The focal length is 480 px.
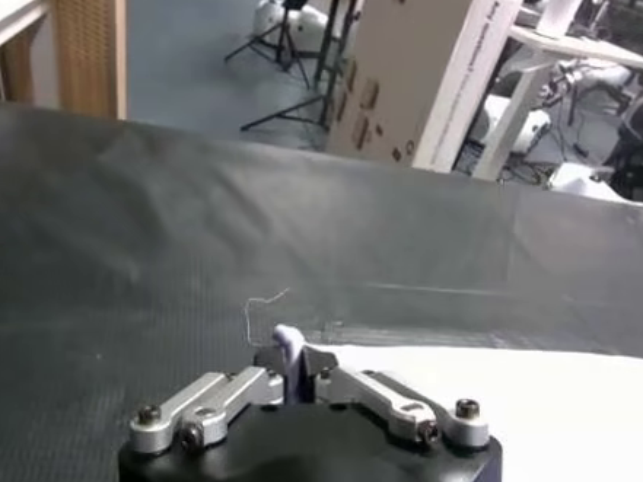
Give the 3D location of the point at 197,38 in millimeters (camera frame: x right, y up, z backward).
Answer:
(-864, 1402, -3254)

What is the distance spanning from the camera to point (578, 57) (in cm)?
117.5

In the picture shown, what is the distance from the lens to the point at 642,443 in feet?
0.79

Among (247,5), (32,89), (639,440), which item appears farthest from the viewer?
(247,5)

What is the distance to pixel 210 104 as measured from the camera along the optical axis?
2.44 metres

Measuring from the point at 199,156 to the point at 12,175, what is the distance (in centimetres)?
12.6

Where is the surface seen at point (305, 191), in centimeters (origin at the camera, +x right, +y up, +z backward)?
(-1.3, 3.6, -35.1)

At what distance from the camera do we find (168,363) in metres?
0.21

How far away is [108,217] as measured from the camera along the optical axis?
271 mm

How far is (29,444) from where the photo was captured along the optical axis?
162mm

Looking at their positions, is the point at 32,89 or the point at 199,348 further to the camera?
the point at 32,89

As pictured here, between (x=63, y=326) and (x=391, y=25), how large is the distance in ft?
4.55

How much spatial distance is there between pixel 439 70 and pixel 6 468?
1.14m

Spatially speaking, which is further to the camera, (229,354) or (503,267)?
(503,267)

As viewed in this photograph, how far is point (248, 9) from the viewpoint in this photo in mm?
4267

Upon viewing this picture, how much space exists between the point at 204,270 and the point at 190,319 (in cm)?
3.7

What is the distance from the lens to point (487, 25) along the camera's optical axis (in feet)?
3.45
